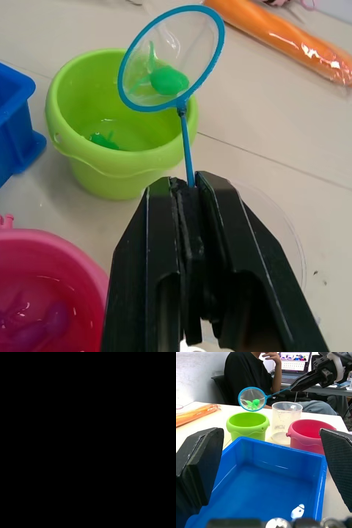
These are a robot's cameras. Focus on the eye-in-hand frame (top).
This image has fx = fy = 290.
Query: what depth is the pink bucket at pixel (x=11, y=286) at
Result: 18.6 centimeters.
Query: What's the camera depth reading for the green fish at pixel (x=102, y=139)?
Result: Depth: 26.8 centimeters.
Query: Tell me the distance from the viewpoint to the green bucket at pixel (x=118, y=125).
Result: Maybe 28.6 centimeters.
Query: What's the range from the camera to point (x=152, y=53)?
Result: The camera is 18.8 centimeters from point (x=152, y=53).
